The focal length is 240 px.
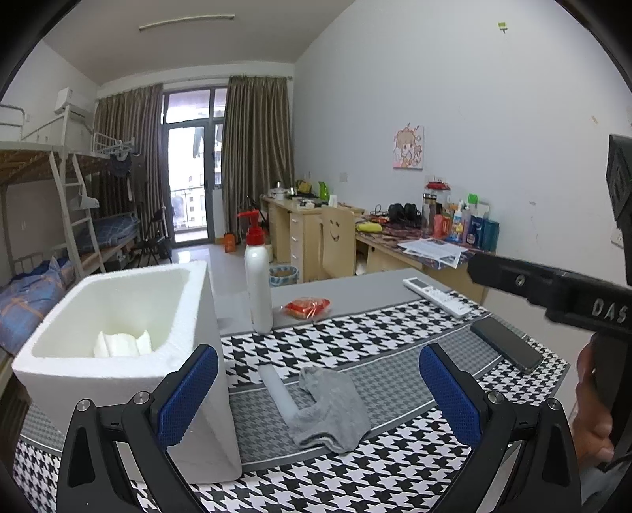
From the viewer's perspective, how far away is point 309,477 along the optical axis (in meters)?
0.175

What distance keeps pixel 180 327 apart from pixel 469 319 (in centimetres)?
51.3

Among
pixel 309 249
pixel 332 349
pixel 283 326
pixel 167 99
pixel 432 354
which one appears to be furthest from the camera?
pixel 167 99

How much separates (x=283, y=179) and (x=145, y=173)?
7.197 ft

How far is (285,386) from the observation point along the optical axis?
29.3 cm

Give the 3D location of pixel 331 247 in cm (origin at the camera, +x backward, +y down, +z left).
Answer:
(-137.4, -15.4, -7.9)

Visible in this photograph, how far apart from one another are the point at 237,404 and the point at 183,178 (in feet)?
12.927

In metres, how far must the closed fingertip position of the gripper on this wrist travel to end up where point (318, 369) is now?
0.201

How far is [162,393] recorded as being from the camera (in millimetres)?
65

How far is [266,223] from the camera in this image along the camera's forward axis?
3106mm

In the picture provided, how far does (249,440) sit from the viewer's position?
211 mm

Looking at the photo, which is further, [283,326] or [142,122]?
[142,122]

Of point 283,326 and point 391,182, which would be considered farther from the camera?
point 391,182

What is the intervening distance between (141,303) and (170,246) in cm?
377.5

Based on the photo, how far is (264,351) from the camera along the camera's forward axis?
1.176 ft

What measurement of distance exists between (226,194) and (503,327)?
372.0cm

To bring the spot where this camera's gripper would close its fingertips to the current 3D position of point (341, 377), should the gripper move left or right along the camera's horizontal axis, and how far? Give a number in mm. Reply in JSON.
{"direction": "right", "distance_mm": 31}

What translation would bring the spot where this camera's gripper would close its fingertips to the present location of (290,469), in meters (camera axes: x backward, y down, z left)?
(-0.052, 0.157, 0.026)

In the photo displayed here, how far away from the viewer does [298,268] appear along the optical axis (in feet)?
6.990

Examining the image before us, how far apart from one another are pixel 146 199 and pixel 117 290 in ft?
12.163

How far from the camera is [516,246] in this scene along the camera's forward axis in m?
0.864

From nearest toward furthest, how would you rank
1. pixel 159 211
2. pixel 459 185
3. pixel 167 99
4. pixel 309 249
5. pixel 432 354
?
1. pixel 432 354
2. pixel 459 185
3. pixel 309 249
4. pixel 159 211
5. pixel 167 99

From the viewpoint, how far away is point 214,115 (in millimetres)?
2998

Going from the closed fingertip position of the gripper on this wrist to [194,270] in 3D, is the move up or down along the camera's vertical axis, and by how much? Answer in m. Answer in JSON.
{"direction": "up", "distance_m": 0.039}

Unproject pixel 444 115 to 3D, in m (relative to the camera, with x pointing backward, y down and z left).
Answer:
(-1.058, -0.937, -0.746)

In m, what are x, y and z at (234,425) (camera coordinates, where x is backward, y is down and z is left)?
(-0.226, 0.171, 0.095)

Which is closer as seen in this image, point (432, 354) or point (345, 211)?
point (432, 354)
